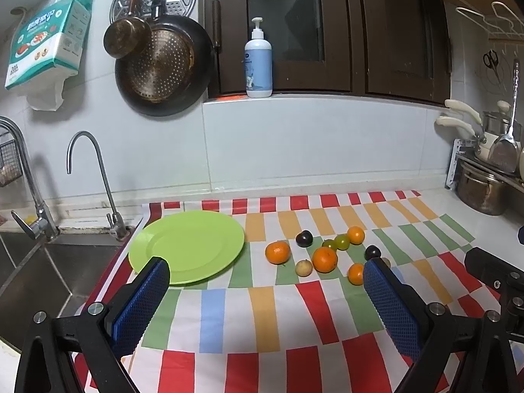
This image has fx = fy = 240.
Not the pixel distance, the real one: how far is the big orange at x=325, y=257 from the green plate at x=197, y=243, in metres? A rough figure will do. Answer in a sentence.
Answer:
They're about 0.23 m apart.
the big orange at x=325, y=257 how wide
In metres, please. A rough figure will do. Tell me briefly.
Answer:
0.04 m
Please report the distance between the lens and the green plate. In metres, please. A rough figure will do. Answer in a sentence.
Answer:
It's roughly 0.42 m from the lens.
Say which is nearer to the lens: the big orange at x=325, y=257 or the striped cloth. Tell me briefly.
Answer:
Closer: the striped cloth
